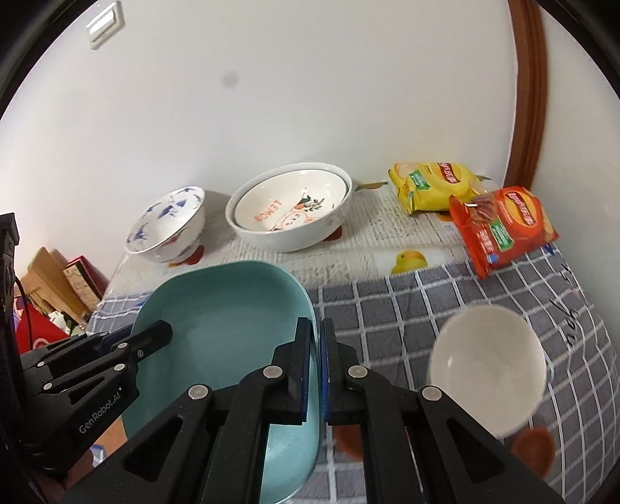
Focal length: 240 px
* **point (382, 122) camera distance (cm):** 36.6
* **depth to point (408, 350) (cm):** 22.3
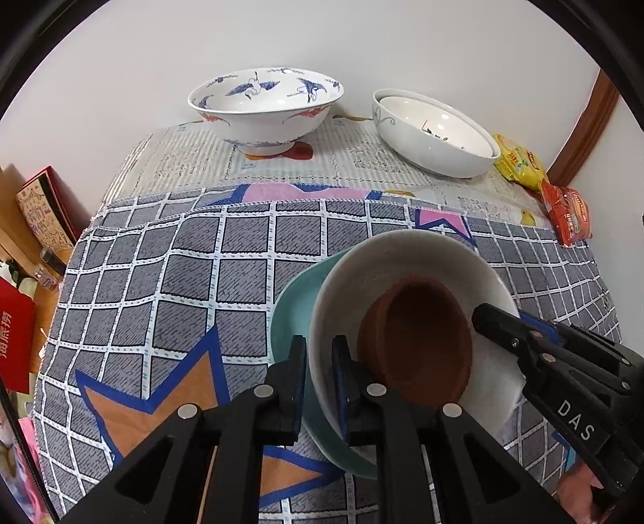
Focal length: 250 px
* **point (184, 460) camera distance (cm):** 4.4
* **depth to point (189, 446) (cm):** 4.9
